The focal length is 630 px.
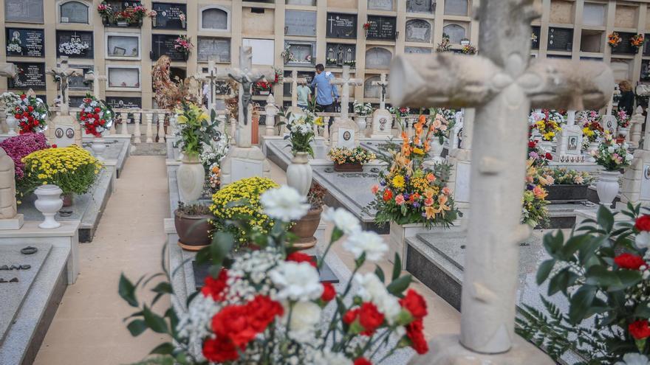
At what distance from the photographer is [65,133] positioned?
8586mm

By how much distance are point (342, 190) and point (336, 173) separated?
1.21 metres

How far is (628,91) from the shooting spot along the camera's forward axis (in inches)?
563

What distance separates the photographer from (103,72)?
1298cm

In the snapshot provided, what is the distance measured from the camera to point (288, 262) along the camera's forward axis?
1.46 meters

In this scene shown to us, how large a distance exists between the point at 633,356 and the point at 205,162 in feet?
19.5

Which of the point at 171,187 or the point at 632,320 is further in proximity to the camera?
the point at 171,187

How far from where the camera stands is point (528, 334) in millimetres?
2078

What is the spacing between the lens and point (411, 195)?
509 cm

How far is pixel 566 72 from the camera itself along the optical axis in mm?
1666

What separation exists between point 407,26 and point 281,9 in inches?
117

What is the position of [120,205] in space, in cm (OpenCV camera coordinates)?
(-236, 26, 728)

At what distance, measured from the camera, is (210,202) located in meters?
5.32

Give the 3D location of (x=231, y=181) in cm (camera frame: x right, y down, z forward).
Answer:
(-85, -1, 573)

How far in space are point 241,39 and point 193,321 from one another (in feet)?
41.7

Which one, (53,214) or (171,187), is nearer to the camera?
(53,214)

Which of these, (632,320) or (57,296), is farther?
(57,296)

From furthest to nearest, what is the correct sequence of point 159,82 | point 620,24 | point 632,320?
point 620,24 > point 159,82 > point 632,320

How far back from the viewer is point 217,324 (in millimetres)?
1288

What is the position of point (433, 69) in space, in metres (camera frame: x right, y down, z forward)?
(0.26, -0.27, 1.51)

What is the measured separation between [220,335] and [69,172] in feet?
16.3

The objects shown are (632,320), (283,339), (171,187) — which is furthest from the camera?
(171,187)

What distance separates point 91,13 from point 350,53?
5.53 meters
